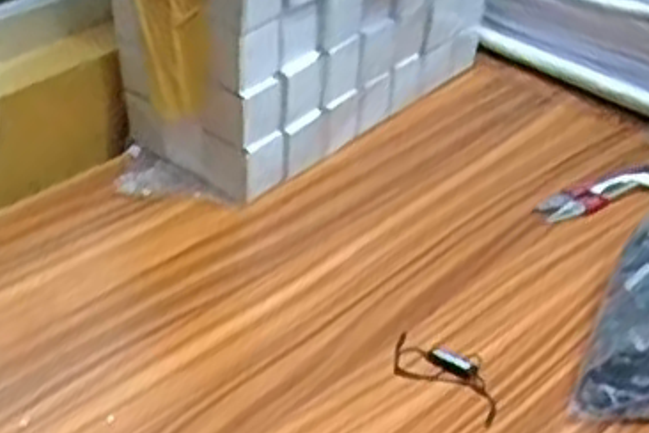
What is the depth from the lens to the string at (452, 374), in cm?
59.4
